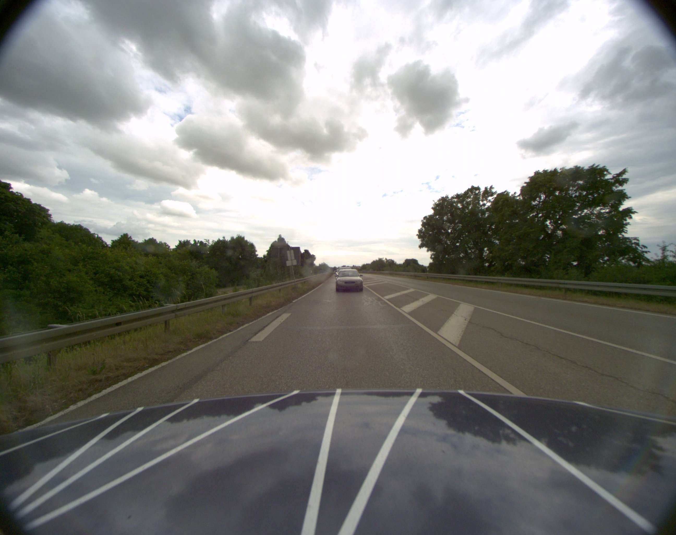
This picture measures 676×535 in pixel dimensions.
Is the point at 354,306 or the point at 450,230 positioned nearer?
the point at 354,306

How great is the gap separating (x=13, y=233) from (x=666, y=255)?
29678mm

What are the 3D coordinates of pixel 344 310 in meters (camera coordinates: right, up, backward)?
(0.19, -1.58, -9.23)

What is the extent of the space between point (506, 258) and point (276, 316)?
19.1 meters

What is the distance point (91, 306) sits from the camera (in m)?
11.6

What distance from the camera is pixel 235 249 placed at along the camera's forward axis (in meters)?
41.6

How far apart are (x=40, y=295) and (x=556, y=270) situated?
28337 mm

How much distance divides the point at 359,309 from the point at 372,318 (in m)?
1.73

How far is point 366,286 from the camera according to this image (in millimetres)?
20397

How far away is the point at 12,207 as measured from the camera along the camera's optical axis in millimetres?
12991

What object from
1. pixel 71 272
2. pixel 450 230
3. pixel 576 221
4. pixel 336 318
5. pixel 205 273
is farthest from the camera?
pixel 450 230

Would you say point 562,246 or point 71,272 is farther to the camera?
point 562,246

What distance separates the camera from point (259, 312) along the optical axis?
8.42 meters

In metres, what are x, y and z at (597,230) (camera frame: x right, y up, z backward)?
(16.56, 2.53, -15.26)

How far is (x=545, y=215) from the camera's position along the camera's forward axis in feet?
54.4

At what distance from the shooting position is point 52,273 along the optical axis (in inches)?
453

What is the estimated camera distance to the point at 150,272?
16751mm

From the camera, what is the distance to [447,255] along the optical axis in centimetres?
2571

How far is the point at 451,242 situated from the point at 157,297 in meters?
26.8

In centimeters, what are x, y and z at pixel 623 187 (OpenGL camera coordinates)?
(1795, 523, -1498)

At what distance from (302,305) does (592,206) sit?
21.6 metres

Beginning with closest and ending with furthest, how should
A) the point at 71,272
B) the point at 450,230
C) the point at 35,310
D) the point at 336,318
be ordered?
the point at 336,318, the point at 35,310, the point at 71,272, the point at 450,230

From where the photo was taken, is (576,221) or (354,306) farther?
(576,221)
